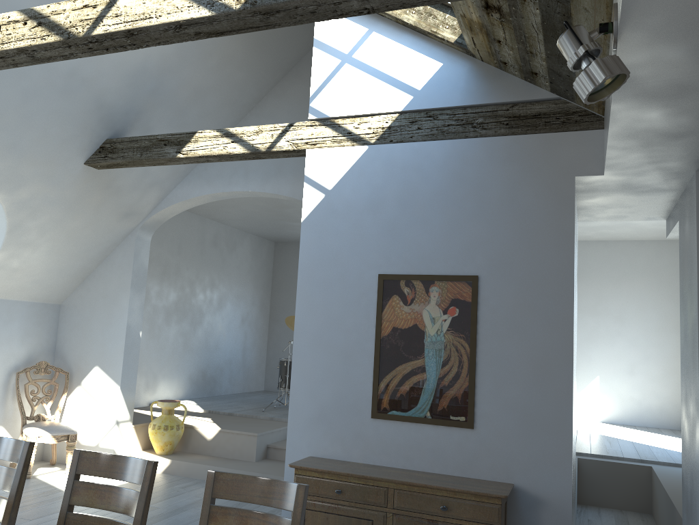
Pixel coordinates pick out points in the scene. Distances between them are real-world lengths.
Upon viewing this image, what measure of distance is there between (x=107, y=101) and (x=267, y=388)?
298 inches

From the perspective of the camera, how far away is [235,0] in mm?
2882

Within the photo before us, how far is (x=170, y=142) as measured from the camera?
542 cm

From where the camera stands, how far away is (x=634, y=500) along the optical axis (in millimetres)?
6247

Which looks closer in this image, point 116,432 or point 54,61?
point 54,61

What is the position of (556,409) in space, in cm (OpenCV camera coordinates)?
(135, 96, 394)

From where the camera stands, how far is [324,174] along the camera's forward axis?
189 inches

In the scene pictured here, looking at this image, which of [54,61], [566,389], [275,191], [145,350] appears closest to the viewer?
[54,61]

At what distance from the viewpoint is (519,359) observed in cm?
407

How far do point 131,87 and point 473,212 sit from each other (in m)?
3.26

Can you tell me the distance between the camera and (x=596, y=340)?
9.83 meters

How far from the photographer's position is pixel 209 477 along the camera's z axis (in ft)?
8.43

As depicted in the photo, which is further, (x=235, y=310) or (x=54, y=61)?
(x=235, y=310)

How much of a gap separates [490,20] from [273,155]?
84.8 inches

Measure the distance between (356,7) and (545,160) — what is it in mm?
1989

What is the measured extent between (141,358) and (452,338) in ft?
18.9

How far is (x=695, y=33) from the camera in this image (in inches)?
87.0

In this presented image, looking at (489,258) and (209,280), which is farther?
(209,280)

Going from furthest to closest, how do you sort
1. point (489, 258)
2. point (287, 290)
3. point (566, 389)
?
point (287, 290), point (489, 258), point (566, 389)

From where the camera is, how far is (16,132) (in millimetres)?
5027

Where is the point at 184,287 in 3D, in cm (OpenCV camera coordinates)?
(-259, 39, 951)

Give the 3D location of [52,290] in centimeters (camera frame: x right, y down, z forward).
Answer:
(-342, 32, 695)

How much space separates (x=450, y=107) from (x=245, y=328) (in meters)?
7.59
